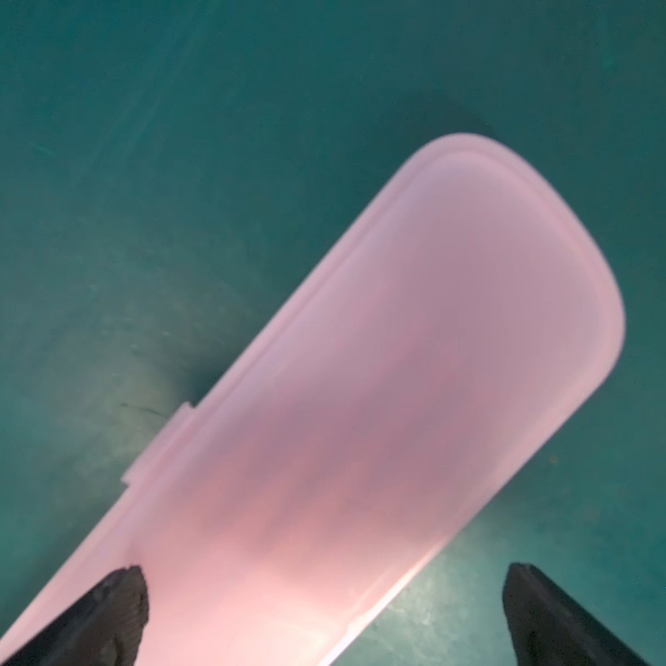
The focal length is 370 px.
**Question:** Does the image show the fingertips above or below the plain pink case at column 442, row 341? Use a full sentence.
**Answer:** The fingertips appear below the plain pink case at column 442, row 341 in the image.

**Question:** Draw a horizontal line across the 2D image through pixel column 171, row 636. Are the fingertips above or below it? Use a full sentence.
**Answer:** In the 2D image, the fingertips are above pixel column 171, row 636.

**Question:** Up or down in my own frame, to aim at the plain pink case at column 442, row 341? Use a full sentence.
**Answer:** In this camera frame, the fingers aim at the plain pink case once they move up.

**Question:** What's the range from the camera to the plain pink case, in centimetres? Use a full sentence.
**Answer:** The camera is separated from the plain pink case by 10.5 cm.

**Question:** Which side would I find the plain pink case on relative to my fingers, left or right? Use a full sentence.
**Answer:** With the gripper as reference, the plain pink case sits to the right.

